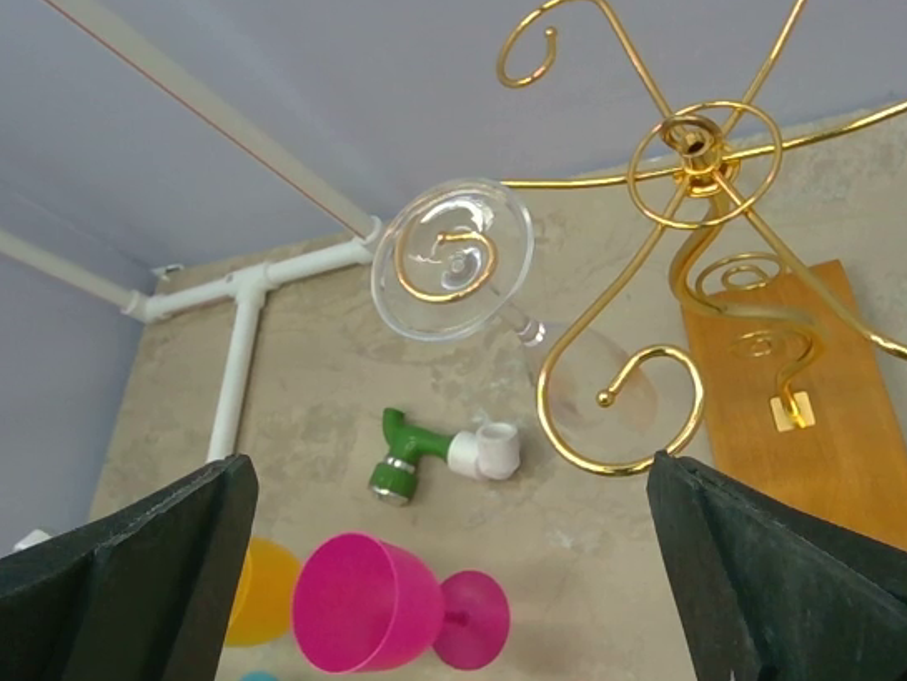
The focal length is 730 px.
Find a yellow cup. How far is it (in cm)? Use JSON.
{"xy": [260, 620], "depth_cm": 51.4}
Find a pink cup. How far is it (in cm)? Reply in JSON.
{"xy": [373, 608], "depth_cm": 51.8}
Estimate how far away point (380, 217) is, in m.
0.829
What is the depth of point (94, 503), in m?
0.885
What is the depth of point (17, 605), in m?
0.071
